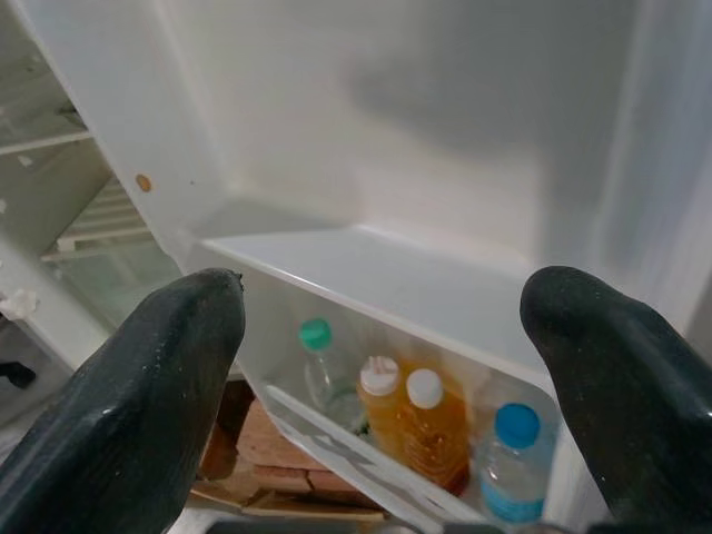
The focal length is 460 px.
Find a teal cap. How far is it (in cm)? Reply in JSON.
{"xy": [315, 333], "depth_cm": 42.9}
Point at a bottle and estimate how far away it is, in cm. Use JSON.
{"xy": [434, 422], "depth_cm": 40.6}
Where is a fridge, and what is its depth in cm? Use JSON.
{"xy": [384, 160], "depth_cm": 28.5}
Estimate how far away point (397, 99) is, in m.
0.251
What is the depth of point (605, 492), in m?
0.076
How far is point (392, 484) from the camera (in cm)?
44.5
